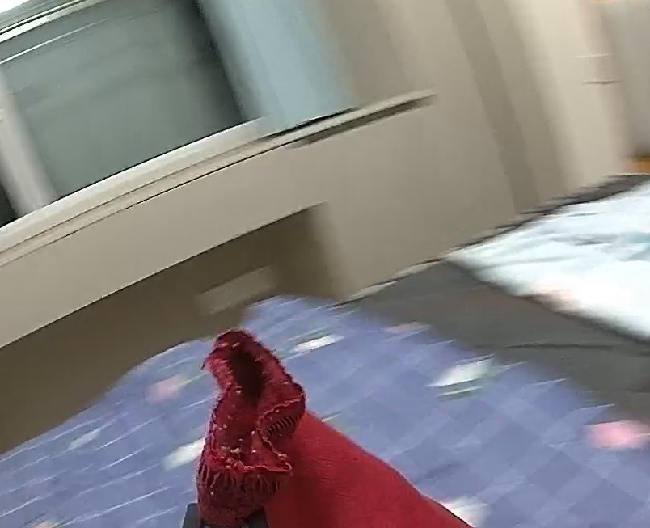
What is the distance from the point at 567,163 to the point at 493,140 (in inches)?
14.41

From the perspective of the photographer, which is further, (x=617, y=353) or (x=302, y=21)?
(x=302, y=21)

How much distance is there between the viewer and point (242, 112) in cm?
239.2

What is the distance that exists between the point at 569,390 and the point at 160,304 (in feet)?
4.771

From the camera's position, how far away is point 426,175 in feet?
5.927

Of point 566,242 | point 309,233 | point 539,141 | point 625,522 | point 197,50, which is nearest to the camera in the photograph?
point 625,522

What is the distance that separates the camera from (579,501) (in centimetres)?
41.8

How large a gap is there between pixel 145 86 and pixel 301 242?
988 mm

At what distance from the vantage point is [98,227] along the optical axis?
1.427 m

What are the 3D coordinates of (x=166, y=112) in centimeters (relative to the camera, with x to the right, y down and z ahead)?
(-59.6, -60.5, 225.8)

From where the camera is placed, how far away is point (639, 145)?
1.448 metres

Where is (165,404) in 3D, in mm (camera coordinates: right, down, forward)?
(-242, 212, 877)

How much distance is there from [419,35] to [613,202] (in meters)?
0.916

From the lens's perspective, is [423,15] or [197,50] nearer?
[423,15]

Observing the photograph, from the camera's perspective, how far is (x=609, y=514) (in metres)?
0.391

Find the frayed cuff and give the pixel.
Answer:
(251,414)

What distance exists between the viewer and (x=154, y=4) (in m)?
2.241

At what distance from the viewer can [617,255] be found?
91.8 centimetres
